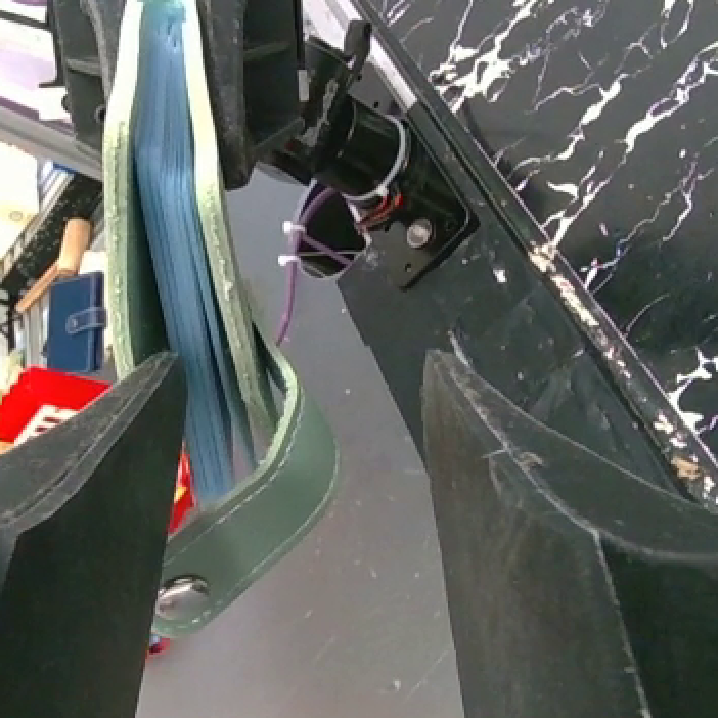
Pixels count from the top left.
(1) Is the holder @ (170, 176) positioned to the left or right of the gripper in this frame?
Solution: Pretty sure it's left.
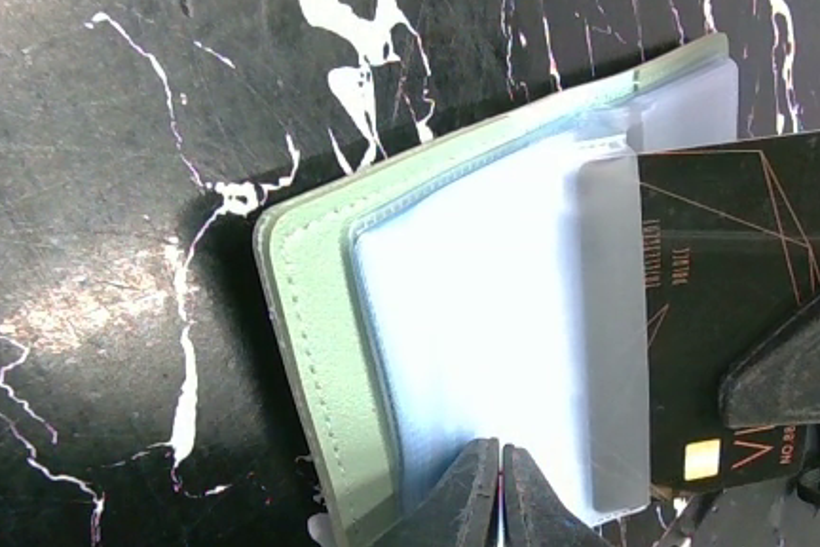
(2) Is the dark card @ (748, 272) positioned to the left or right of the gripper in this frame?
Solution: Pretty sure it's right.
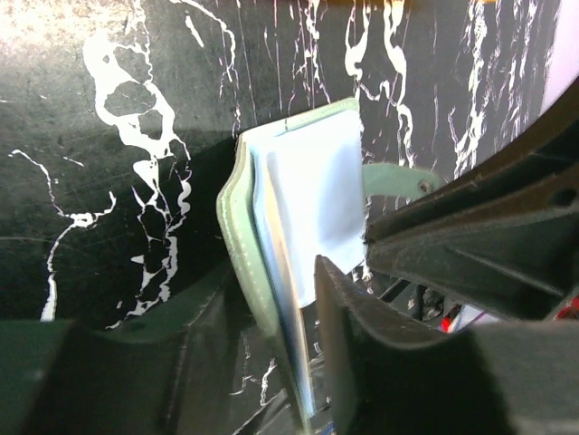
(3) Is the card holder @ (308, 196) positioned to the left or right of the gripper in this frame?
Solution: Pretty sure it's right.
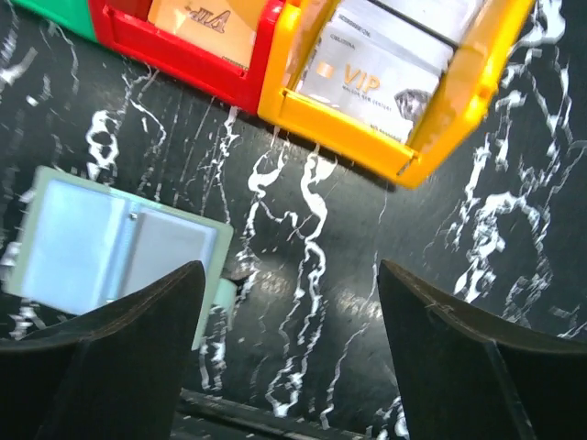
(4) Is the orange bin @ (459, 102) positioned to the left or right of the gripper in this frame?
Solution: Pretty sure it's right.
